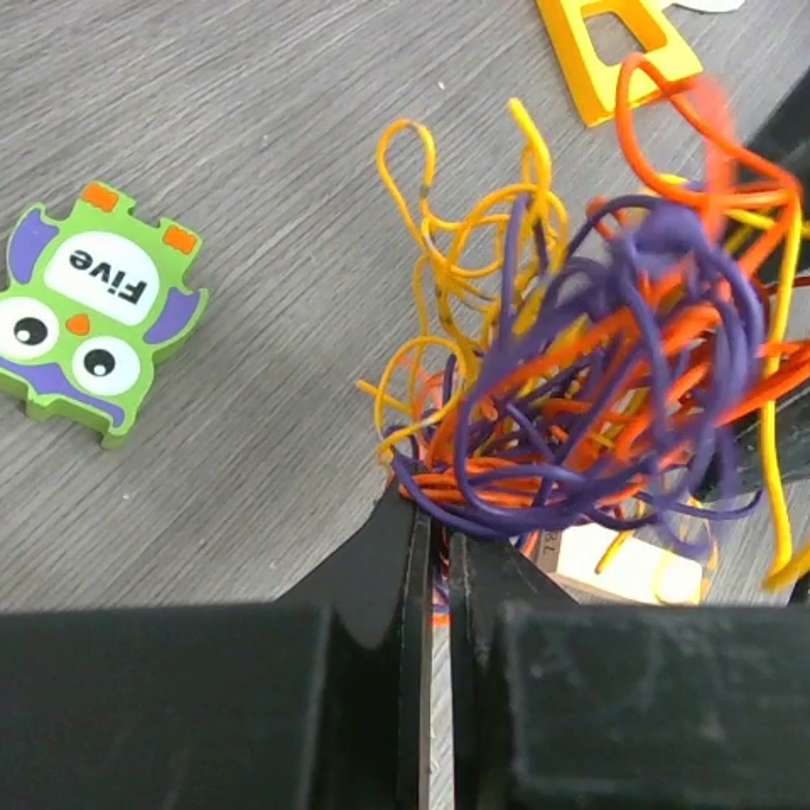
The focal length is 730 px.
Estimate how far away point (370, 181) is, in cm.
29.1
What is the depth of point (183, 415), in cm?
23.1
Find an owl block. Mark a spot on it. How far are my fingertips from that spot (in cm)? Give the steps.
Where the fingertips would meet: pixel (441, 496), depth ≈ 14.9 cm
Owl block: pixel (66, 338), depth ≈ 20.2 cm
Ahead = object depth - fingertip depth = 20.2 - 14.9 = 5.3 cm
Right of the fingertips ≈ -10.6 cm
Down from the fingertips ≈ -3.7 cm
Distance = √(ahead² + right² + down²) = √(5.3² + (-10.6)² + (-3.7)²) = 12.4 cm
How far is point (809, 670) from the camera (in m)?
0.032
